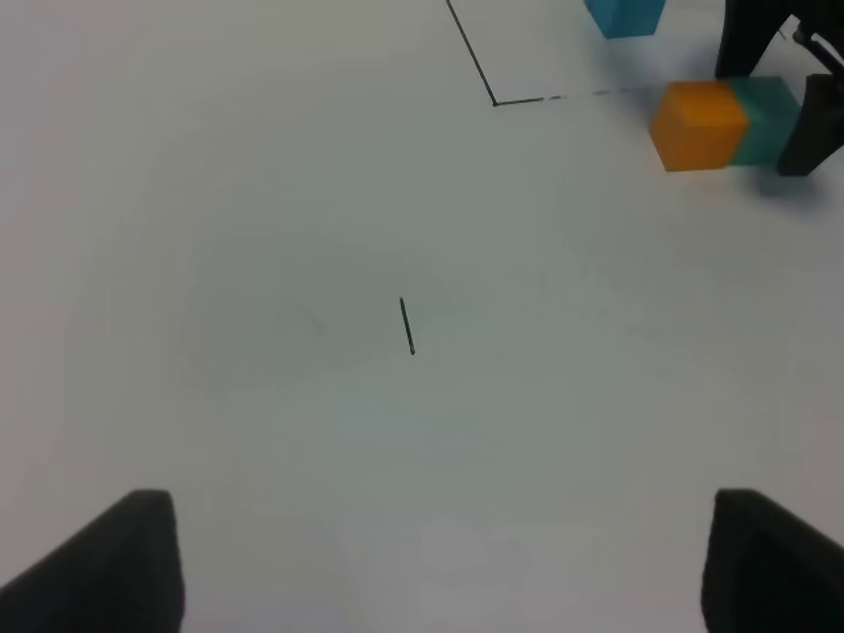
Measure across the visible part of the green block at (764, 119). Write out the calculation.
Actual span ≈ 5.5 cm
Opposite edges: (763, 78), (766, 165)
Span in pixels = √((766 - 763)² + (165 - 78)²) = 87 px
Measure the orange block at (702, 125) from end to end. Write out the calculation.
Actual span ≈ 6.2 cm
Opposite edges: (650, 128), (747, 123)
Span in pixels = √((747 - 650)² + (128 - 123)²) = 97 px
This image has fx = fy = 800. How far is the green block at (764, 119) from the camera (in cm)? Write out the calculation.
Depth = focal length · actual span / span in pixels = 800 · 5.5 / 87 = 50.6 cm
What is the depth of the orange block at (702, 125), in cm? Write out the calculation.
Depth = focal length · actual span / span in pixels = 800 · 6.2 / 97 = 51.1 cm
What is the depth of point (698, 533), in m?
0.378
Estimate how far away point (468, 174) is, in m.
0.505
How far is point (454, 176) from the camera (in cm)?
50.3
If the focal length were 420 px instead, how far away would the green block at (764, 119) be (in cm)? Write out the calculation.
Depth = focal length · actual span / span in pixels = 420 · 5.5 / 87 = 26.6 cm
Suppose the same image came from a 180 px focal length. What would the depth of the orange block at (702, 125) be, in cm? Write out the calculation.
Depth = focal length · actual span / span in pixels = 180 · 6.2 / 97 = 11.5 cm
